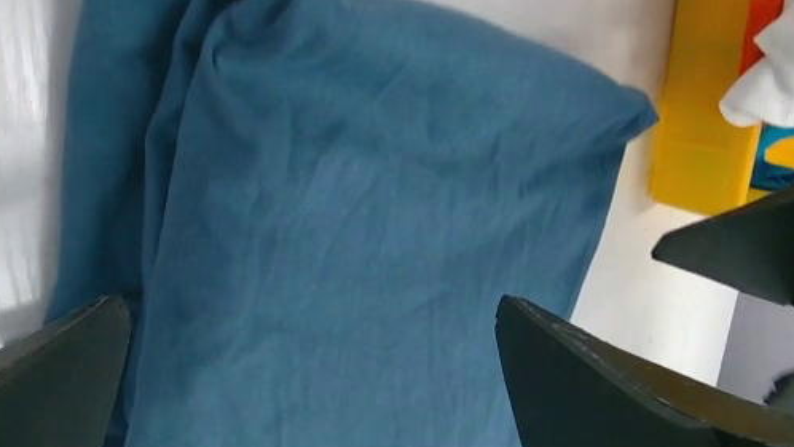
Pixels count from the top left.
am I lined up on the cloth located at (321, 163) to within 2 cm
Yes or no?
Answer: yes
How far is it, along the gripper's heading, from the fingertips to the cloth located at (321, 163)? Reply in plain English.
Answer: Depth-wise, along the approach, the cloth located at (321, 163) lies in front of the fingers by 5.9 cm.
